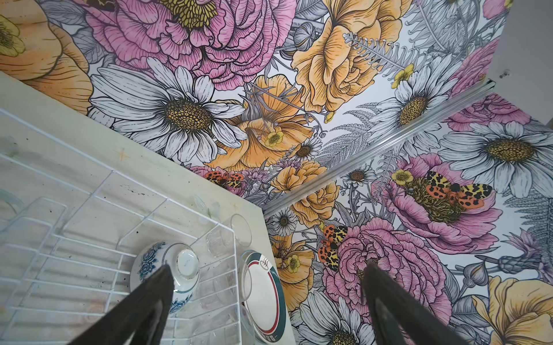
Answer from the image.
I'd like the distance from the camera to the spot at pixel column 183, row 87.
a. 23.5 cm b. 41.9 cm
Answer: b
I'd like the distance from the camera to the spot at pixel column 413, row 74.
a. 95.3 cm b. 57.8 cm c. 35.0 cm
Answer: b
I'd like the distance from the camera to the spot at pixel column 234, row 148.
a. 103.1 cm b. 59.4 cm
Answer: b
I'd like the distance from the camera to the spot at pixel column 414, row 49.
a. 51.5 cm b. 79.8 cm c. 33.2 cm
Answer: a
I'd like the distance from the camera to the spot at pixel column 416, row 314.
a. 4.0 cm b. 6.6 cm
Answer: b
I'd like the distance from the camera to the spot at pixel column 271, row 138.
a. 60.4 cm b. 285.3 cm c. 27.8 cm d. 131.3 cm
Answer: a
